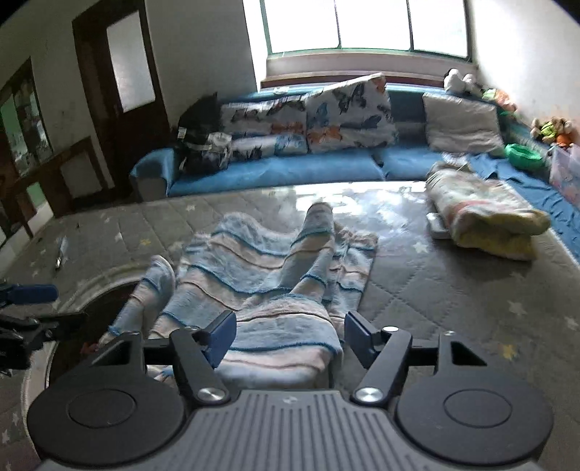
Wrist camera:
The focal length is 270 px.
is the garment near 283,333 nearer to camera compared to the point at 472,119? Yes
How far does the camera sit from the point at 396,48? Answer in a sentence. By my estimate, the point at 396,48 is 1.912 m from the camera.
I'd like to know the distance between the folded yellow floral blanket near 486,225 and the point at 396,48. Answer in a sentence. The folded yellow floral blanket near 486,225 and the point at 396,48 are 2.665 m apart.
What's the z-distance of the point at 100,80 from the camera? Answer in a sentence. Measured from the camera, the point at 100,80 is 1.777 m away.
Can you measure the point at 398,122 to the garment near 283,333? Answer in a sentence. The actual distance between the point at 398,122 and the garment near 283,333 is close to 1.875 m.
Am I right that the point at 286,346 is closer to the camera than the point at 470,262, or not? Yes
